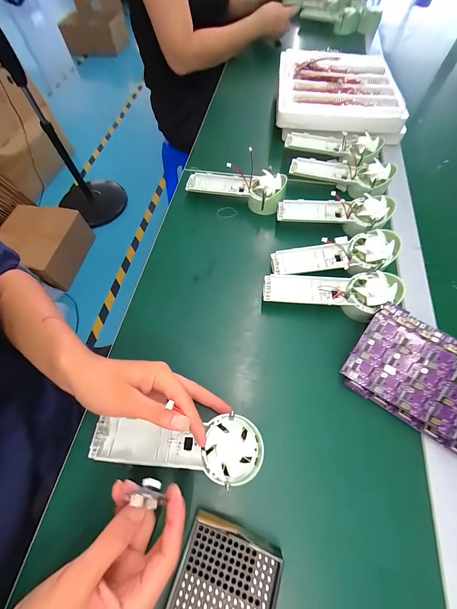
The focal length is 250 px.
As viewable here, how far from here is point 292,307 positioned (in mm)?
352

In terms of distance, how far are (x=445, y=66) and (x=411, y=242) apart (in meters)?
1.104

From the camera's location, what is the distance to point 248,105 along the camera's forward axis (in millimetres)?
826

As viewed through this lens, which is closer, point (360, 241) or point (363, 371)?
point (363, 371)

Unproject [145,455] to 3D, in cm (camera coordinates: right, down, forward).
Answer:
(-8.8, 15.9, 26.4)

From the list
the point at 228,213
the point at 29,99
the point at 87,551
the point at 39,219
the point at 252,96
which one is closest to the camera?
the point at 87,551

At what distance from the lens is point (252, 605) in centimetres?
22.0

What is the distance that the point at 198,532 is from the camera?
0.244 m

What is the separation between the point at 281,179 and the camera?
444mm

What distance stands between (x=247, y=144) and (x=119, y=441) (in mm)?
1059

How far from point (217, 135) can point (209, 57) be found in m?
0.361

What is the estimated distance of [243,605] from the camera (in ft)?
0.723

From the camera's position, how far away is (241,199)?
46.6 cm

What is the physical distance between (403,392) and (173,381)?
9.98 inches

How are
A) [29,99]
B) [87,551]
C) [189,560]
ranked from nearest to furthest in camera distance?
[87,551], [189,560], [29,99]

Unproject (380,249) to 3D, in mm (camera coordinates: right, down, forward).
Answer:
(217, -78, 356)

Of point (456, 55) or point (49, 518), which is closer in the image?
point (49, 518)

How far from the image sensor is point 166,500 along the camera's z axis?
8.43 inches

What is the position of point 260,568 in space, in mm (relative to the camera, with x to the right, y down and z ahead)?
(29, 245, 231)

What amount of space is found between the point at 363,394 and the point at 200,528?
0.752 feet

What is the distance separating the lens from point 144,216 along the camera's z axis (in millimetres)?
1483

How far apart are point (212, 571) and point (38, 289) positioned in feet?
1.248

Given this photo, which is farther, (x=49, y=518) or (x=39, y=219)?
(x=39, y=219)
